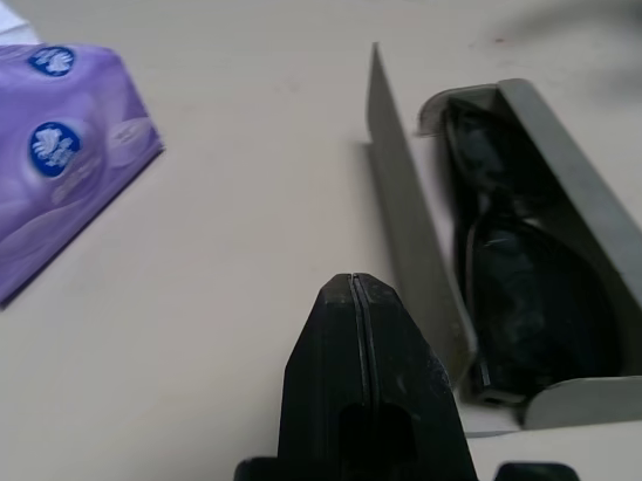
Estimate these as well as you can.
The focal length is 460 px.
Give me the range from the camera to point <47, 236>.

about 20.6 cm

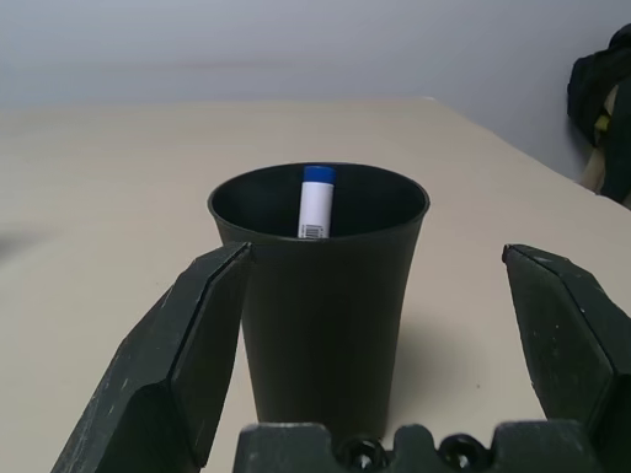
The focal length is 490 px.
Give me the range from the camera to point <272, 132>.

about 78.6 cm

